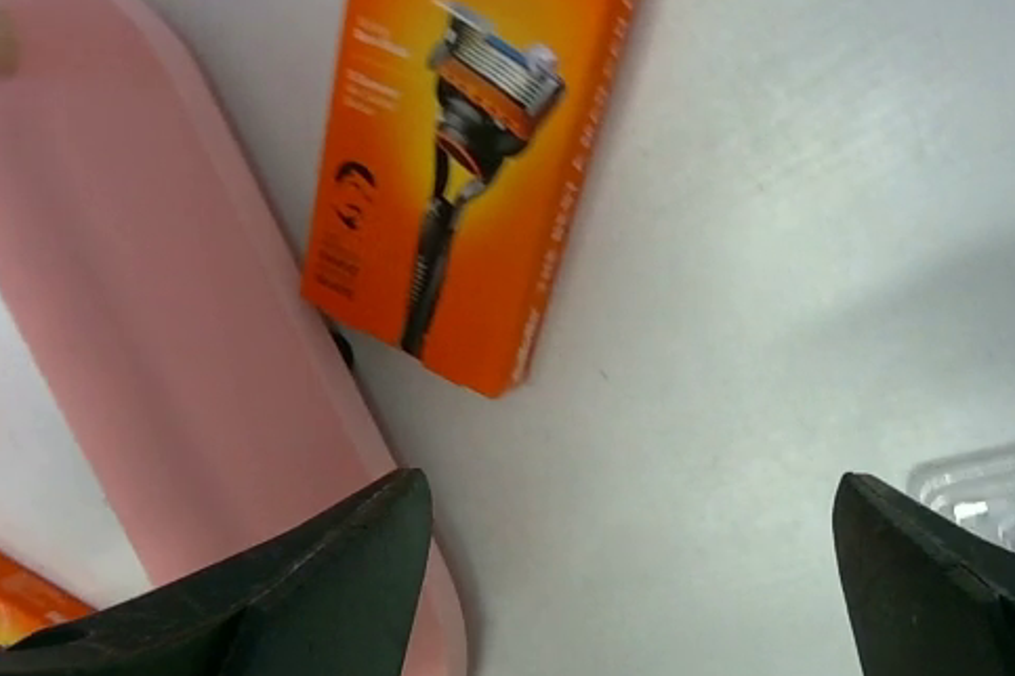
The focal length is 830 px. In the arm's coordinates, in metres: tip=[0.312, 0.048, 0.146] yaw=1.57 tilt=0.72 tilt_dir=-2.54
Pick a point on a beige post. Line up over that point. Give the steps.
Beige post: pixel (3, 49)
Spot straight below the gripper: (817, 319)
Error right in the image ~ -0.351 m
Error up in the image ~ 0.094 m
Image right, in the arm's axes = (cos(yaw), sin(yaw)) = (cos(1.57), sin(1.57)) = (0.001, 1.000)
Image up, in the arm's axes = (-sin(yaw), cos(yaw)) = (-1.000, 0.001)
Move = error right * image right + error up * image up = -0.351 * (0.001, 1.000) + 0.094 * (-1.000, 0.001) = (-0.094, -0.351) m
Target = tip + move = (0.312, 0.048) + (-0.094, -0.351) = (0.218, -0.303) m
Length of the move = sqrt((-0.094)**2 + (-0.351)**2) = 0.363 m
Lined up to begin with (within 0.02 m)? 0.363 >= 0.02, so no
